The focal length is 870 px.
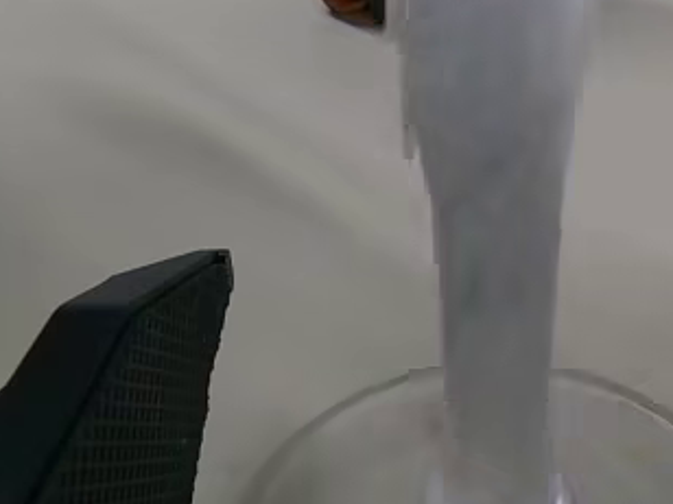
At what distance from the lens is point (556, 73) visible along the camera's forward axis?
2.43 inches

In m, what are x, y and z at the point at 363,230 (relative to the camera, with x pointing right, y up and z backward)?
(0.006, 0.004, -0.174)

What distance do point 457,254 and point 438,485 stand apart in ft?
0.181

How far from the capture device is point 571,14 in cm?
6.2

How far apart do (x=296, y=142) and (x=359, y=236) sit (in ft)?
0.150

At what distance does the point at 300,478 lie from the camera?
0.121 metres

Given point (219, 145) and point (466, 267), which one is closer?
point (466, 267)

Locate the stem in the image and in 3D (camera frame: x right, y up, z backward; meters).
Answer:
(499, 262), at (0.013, -0.001, -0.068)

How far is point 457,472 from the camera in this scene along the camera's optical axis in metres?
0.106

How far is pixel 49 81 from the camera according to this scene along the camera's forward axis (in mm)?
254

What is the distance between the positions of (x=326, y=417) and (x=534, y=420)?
4.1 cm

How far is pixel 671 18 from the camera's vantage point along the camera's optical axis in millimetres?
251

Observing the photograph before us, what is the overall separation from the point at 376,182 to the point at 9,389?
0.127 m

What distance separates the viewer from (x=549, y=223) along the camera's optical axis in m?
0.068

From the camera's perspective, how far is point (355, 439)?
125mm

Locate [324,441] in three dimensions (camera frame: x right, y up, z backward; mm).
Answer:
(-1, -27, -125)
